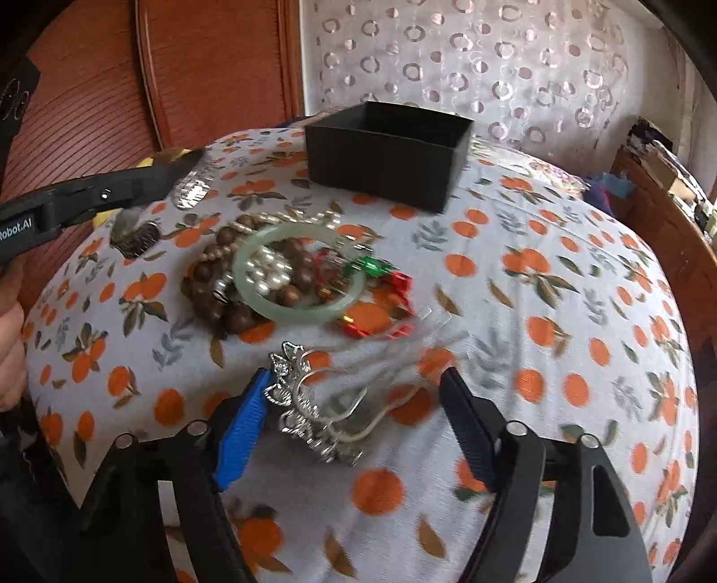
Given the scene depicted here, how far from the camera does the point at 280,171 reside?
0.26m

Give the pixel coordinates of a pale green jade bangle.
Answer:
(291, 274)

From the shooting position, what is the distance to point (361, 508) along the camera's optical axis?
3.48 inches

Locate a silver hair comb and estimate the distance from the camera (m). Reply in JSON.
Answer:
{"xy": [309, 413], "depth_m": 0.109}

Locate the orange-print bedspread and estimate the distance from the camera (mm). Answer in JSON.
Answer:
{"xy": [560, 314], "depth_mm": 145}

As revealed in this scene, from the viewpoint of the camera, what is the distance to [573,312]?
0.15m

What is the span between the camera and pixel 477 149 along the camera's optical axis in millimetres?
975

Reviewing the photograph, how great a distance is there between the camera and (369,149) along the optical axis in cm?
18.6

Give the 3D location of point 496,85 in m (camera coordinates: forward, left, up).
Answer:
(1.255, -0.946, 1.471)

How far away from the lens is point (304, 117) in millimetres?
1149

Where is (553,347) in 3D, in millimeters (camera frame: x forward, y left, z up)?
(131, -115, -26)

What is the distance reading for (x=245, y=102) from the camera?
845 millimetres

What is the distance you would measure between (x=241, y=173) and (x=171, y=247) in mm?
125

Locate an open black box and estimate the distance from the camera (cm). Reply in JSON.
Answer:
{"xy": [390, 153], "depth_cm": 18.2}

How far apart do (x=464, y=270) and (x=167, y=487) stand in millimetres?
208

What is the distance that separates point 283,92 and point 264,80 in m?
0.16

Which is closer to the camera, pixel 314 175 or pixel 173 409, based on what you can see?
pixel 173 409

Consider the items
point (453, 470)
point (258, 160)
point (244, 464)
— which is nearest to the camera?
point (244, 464)

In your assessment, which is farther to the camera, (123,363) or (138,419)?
(123,363)

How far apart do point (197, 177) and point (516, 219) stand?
0.24 m

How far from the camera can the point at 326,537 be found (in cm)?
8.0
